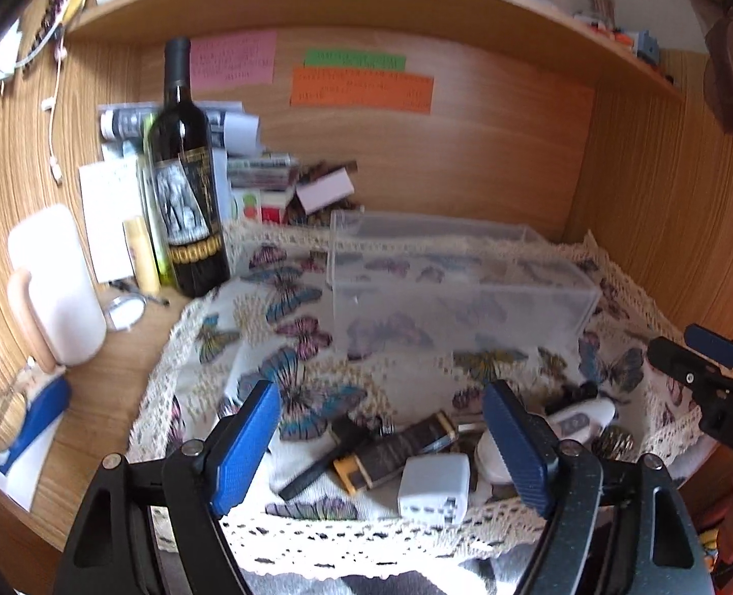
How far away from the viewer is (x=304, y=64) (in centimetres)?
34.5

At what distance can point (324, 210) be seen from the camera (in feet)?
1.324

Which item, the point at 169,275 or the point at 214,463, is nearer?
the point at 214,463

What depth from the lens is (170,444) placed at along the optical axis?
16.3cm

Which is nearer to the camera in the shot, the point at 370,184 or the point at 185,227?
the point at 185,227

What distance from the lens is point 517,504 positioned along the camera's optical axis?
5.69 inches

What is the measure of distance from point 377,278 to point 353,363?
0.143 m

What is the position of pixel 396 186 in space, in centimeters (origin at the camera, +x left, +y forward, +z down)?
(-4.5, 46.5, -17.3)

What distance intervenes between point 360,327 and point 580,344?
244mm

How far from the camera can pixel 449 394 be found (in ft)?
0.745

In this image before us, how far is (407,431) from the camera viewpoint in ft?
0.571

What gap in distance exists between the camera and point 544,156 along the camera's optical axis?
442 mm

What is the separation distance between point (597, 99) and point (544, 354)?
0.493 m

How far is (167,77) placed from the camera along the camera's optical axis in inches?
7.87

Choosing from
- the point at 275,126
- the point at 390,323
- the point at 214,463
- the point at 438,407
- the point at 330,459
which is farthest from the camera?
the point at 275,126

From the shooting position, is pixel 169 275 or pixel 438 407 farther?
pixel 169 275

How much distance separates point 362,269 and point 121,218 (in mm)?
317

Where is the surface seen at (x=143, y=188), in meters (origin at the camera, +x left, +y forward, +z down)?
(0.262, 0.278, -0.127)

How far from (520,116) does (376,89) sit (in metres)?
0.238

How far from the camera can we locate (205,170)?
0.860 feet

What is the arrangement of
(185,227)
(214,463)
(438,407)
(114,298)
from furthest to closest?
(114,298) → (185,227) → (438,407) → (214,463)

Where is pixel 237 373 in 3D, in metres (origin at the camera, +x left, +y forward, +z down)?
(0.101, 0.224, 0.059)

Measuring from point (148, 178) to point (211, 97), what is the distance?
0.602 feet
